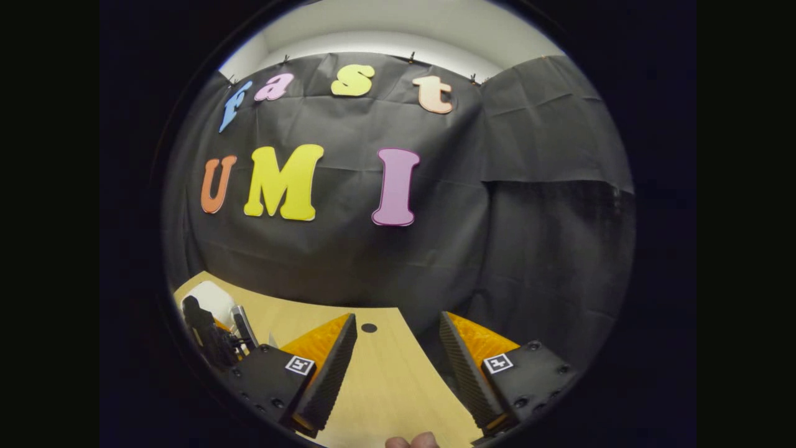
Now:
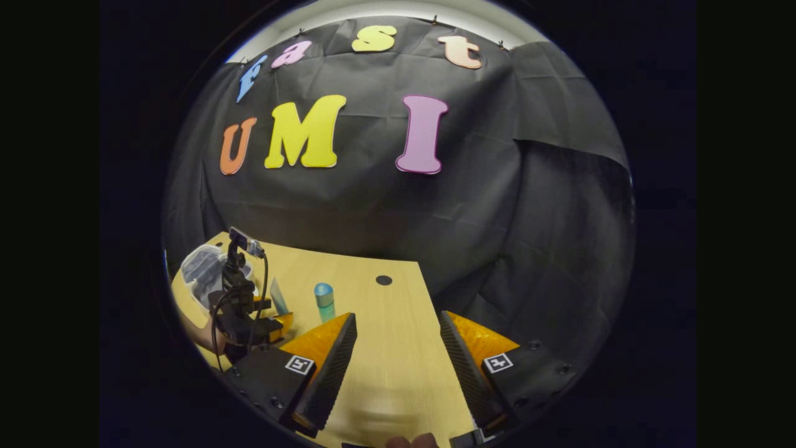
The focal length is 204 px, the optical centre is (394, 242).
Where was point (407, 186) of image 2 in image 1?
[383, 238]
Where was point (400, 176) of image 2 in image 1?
[376, 229]
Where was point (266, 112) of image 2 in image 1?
[246, 152]
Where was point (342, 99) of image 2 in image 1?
[320, 150]
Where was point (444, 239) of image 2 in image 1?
[422, 285]
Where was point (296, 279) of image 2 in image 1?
[283, 331]
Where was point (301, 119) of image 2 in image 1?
[280, 168]
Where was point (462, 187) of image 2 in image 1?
[435, 234]
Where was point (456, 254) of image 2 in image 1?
[434, 297]
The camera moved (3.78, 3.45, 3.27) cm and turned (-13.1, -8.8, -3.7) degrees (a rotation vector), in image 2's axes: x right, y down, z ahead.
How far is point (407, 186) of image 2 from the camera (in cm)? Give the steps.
Match in image 1: (383, 238)
Lens distortion: too large to triangulate
Estimated depth ≈ 71.5 cm
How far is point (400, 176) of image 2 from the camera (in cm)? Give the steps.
Match in image 1: (376, 229)
Lens distortion: too large to triangulate
Estimated depth ≈ 69.5 cm
